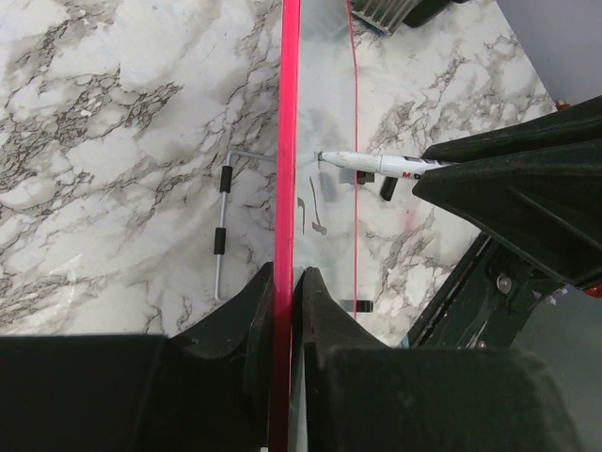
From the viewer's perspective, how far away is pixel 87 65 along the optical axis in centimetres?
32.8

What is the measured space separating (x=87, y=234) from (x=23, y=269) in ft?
0.171

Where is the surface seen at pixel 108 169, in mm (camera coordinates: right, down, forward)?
(-174, -54, 326)

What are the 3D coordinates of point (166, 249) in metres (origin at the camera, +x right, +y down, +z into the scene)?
(-0.126, 0.017, 0.340)

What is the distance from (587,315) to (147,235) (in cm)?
70.4

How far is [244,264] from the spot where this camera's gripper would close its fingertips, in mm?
228

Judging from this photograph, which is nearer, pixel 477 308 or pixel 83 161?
pixel 83 161

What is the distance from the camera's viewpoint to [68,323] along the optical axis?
0.981 feet

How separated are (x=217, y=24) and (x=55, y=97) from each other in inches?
6.96

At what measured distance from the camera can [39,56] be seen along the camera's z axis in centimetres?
31.2

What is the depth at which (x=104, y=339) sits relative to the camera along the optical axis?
0.113ft

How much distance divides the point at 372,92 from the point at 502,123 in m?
0.258

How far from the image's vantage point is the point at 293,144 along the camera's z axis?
0.400ft

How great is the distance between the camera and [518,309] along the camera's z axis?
543 mm

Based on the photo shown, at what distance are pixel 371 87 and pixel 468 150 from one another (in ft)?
1.147

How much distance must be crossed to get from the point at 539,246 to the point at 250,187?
0.280 metres

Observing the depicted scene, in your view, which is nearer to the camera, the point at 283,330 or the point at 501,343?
the point at 283,330

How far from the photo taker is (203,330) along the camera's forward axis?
0.082 meters

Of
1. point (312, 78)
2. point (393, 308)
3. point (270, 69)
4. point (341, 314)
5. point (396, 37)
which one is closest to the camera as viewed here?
point (341, 314)

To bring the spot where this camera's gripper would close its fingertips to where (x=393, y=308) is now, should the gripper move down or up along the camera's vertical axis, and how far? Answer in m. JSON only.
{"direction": "down", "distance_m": 0.076}

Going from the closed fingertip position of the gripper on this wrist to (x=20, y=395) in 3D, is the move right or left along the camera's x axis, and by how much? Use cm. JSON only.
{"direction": "left", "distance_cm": 1.8}

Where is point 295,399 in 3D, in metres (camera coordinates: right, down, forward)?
(-0.002, 0.051, 0.110)

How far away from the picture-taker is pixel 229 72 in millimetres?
388

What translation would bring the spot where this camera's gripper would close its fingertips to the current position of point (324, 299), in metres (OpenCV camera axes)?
(0.013, 0.001, -0.043)

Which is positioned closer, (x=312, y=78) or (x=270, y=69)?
(x=312, y=78)

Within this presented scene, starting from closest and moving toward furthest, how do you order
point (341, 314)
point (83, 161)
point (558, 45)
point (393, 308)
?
point (341, 314), point (83, 161), point (393, 308), point (558, 45)

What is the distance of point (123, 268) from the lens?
0.322 meters
